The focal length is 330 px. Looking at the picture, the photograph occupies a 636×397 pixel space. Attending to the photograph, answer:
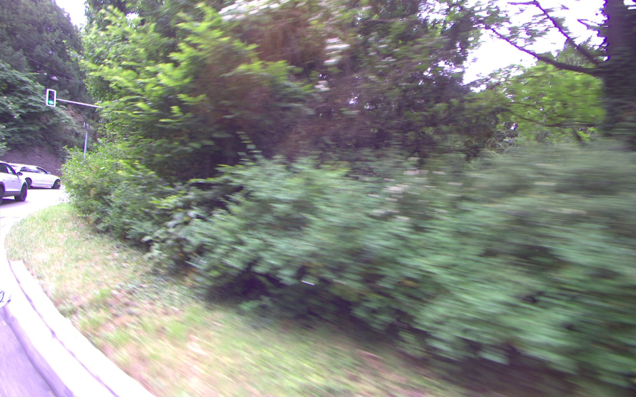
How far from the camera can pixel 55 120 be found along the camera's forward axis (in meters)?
30.2

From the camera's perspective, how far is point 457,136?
10.5 ft

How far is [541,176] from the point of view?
9.36ft

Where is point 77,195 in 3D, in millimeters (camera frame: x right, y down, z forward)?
(-4903, -242, 6632)

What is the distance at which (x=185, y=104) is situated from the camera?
4.27 m

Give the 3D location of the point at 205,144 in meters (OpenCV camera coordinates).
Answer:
(-1.59, -0.84, 4.57)

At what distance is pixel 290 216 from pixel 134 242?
13.2 ft

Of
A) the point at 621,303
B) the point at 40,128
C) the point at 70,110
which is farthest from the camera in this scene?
the point at 70,110

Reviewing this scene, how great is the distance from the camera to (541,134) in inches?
129

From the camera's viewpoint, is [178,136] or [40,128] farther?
[40,128]

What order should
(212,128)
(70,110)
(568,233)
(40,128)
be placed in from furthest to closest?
(70,110) → (40,128) → (212,128) → (568,233)

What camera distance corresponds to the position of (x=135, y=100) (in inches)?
194

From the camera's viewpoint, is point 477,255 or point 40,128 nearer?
point 477,255

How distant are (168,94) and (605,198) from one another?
5336mm

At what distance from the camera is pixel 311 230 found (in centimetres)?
345

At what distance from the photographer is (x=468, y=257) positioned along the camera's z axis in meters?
2.92

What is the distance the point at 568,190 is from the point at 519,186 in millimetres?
357

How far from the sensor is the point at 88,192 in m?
7.65

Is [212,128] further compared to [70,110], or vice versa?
[70,110]

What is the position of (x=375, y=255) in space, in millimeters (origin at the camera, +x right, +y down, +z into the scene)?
(482, 398, 2796)

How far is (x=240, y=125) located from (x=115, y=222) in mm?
2758

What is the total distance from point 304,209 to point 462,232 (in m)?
1.61

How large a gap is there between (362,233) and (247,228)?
4.29 ft
